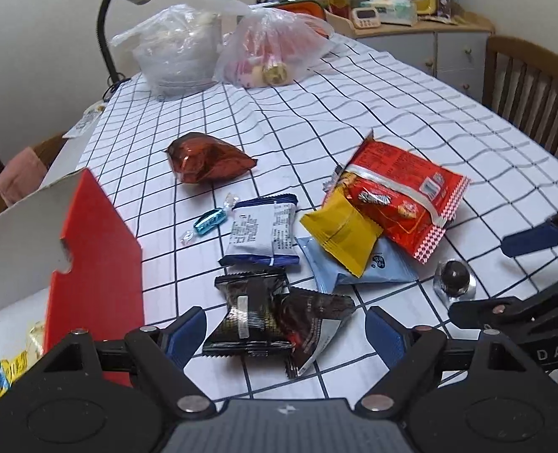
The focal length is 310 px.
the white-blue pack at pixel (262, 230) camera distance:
265 millimetres
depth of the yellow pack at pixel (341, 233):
213 millimetres
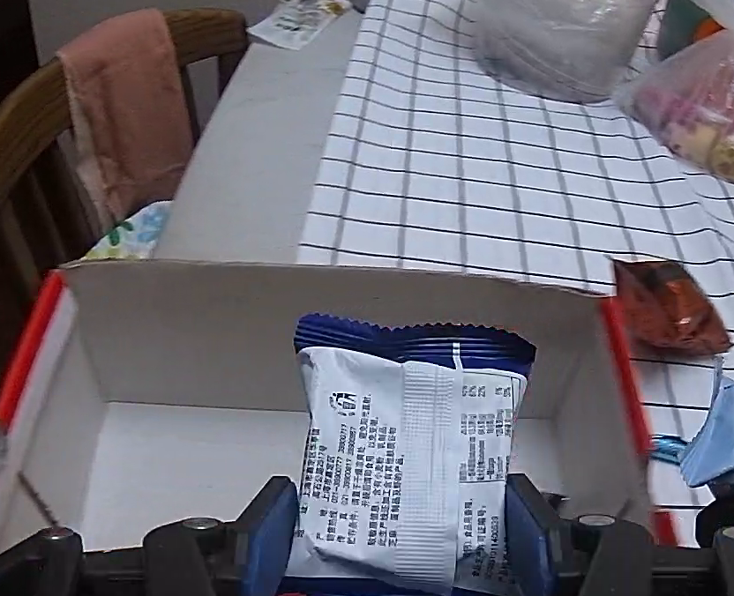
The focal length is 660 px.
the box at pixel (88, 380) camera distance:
345 millimetres
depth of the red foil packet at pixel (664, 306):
388 millimetres
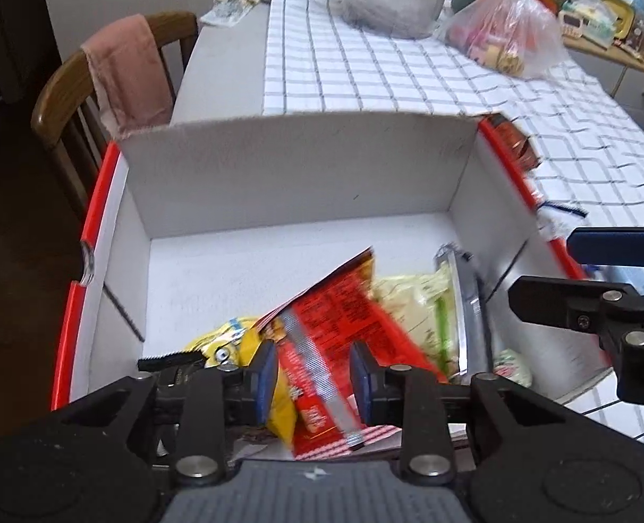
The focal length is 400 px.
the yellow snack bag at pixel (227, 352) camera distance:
254 millimetres
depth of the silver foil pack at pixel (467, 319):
255 millimetres
